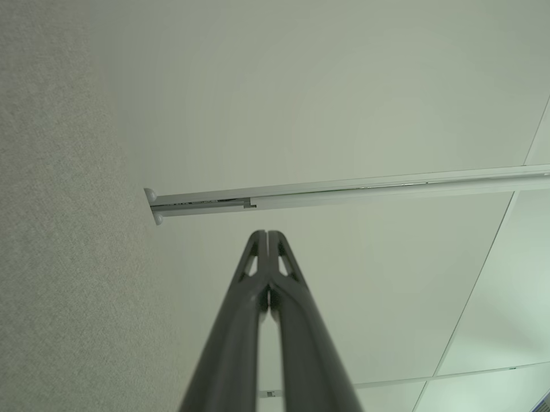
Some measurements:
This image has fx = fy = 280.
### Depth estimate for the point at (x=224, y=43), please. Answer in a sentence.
The point at (x=224, y=43) lies at roughly 59.3 cm from the camera.

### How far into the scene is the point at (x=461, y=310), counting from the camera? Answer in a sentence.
The point at (x=461, y=310) has a depth from the camera of 108.4 cm.

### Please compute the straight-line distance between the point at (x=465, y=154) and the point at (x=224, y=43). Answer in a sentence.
The real-world distance between the point at (x=465, y=154) and the point at (x=224, y=43) is approximately 67.8 cm.

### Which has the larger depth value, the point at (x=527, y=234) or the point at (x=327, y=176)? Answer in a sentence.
Between the point at (x=527, y=234) and the point at (x=327, y=176), the one lying at greater depth is the point at (x=527, y=234).

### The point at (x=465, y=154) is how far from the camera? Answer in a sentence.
The range from the camera to the point at (x=465, y=154) is 76.1 cm.

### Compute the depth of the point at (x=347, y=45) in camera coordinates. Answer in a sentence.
The depth of the point at (x=347, y=45) is 61.3 cm.

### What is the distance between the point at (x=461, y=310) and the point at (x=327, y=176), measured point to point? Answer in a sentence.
Measured in 3D, the distance from the point at (x=461, y=310) to the point at (x=327, y=176) is 84.6 cm.

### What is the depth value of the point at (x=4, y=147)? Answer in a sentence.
The point at (x=4, y=147) is at a depth of 16.6 cm.

